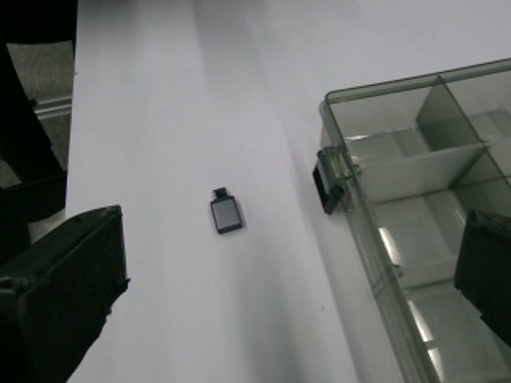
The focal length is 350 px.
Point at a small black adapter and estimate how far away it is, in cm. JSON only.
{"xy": [225, 216], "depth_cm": 19.2}
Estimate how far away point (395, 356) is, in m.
0.157
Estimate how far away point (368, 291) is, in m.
0.173
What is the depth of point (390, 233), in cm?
18.6
